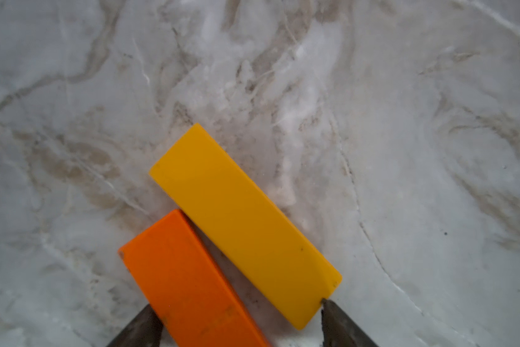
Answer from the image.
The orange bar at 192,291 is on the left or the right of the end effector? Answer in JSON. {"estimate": "left"}
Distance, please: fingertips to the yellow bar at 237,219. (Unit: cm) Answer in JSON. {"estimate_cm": 4}
